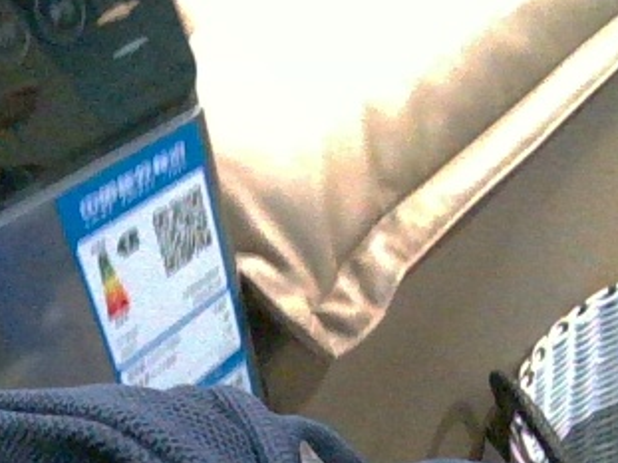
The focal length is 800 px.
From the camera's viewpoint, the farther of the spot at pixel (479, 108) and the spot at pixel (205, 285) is the spot at pixel (479, 108).
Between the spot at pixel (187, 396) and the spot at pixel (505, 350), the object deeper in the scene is the spot at pixel (505, 350).
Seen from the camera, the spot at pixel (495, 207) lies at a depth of 594 millimetres.
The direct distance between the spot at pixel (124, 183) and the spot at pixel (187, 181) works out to 32 millimetres.
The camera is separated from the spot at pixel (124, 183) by 278 millimetres.
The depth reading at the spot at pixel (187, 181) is 304 millimetres.
